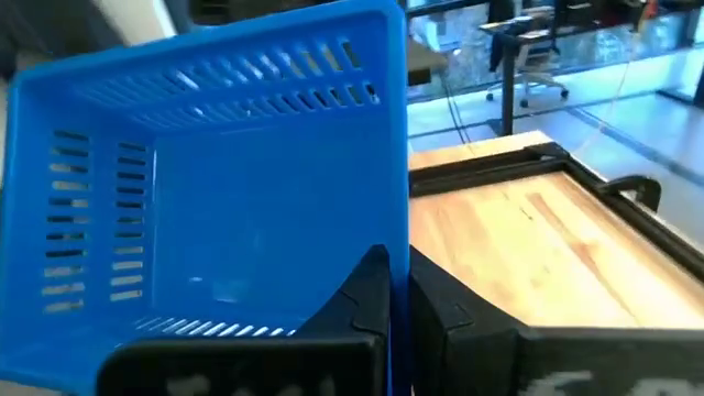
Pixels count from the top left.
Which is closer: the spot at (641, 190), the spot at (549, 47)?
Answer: The spot at (641, 190).
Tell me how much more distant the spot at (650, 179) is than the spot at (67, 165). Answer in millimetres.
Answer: 353mm.
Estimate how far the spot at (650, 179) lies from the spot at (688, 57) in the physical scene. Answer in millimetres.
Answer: 4032mm.
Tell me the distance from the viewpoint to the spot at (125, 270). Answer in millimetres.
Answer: 194mm.
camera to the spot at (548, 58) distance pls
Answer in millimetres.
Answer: 3094mm.
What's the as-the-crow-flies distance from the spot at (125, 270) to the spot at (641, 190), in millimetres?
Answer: 643mm.
